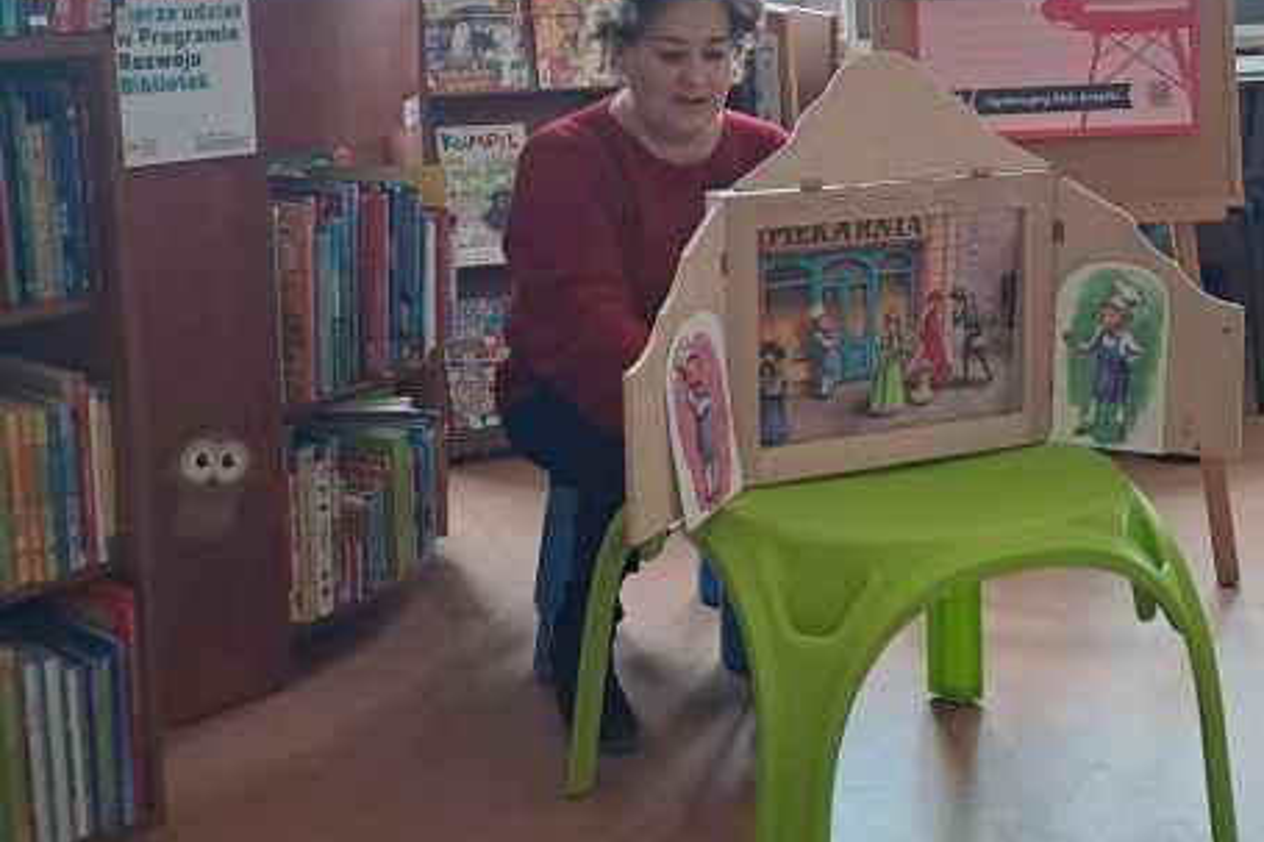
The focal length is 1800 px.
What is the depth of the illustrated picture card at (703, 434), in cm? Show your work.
Opposite edges: (685, 320), (712, 515)
Physical size ≈ 21.4 cm
Apparent size = √((712 − 685)² + (515 − 320)²) = 197 px
Distance from the camera = focal length × physical size ÷ apparent size = 1800 × 21.4 ÷ 197 = 195.5 cm
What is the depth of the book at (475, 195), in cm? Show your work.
Opposite edges: (479, 123), (486, 267)
Physical size ≈ 29.3 cm
Apparent size = √((486 − 479)² + (267 − 123)²) = 144 px
Distance from the camera = focal length × physical size ÷ apparent size = 1800 × 29.3 ÷ 144 = 366.2 cm
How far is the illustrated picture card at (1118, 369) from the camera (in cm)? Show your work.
Opposite edges: (1115, 263), (1108, 451)
Physical size ≈ 23.1 cm
Apparent size = √((1115 − 1108)² + (451 − 263)²) = 188 px
Distance from the camera = focal length × physical size ÷ apparent size = 1800 × 23.1 ÷ 188 = 221.2 cm
